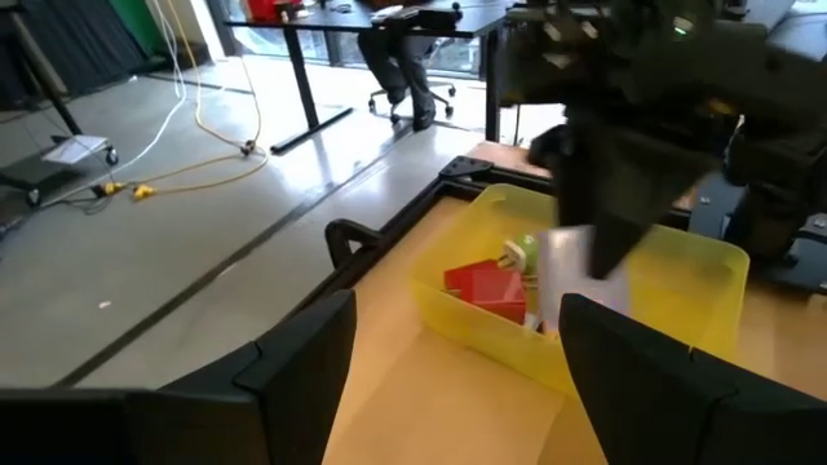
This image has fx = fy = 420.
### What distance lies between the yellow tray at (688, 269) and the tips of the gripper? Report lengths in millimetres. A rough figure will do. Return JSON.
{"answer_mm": 400}

